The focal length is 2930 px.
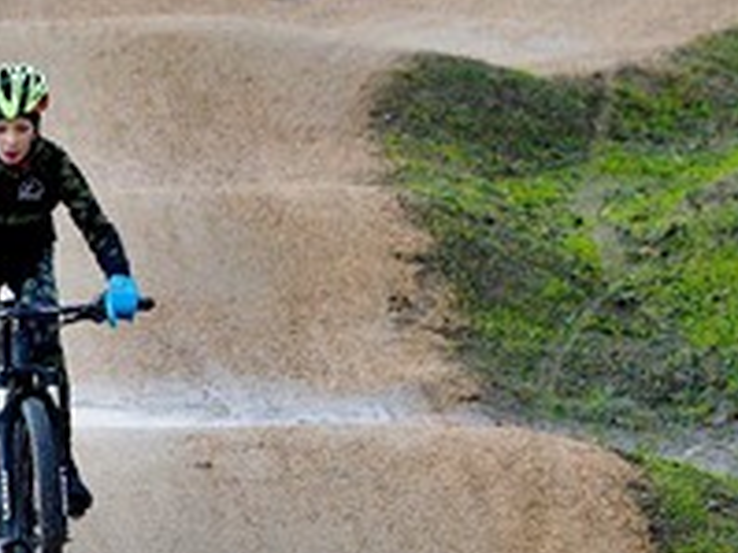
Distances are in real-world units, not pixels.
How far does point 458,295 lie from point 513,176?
3.99 m

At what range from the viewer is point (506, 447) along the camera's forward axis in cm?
1771

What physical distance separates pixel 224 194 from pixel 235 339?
2163mm

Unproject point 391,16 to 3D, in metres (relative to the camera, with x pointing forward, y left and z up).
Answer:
(32.02, -0.23, 2.80)

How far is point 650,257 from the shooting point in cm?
2377

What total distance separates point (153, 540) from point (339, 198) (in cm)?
683

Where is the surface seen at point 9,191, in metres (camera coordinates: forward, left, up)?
(14.37, 1.76, 0.42)

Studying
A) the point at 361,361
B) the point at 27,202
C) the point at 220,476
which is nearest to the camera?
the point at 27,202

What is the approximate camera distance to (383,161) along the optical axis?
25512mm

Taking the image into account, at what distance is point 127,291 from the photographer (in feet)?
46.2

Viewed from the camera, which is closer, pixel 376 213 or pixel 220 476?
pixel 220 476

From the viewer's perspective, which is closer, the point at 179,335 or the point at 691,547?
the point at 691,547

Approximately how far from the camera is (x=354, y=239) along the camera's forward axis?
73.7 feet

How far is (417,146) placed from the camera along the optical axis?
2586 cm

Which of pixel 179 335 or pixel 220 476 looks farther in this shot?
pixel 179 335

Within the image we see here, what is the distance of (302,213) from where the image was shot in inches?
896

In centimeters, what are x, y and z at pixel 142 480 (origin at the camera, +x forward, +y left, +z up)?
(1728, 133, -120)

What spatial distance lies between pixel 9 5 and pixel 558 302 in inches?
407

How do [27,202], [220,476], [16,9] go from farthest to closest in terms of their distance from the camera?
[16,9] > [220,476] > [27,202]

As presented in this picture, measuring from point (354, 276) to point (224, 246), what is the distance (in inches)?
42.2

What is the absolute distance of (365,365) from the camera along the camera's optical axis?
68.6 feet

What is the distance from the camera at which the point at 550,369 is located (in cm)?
2125

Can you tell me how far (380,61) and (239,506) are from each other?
35.0ft
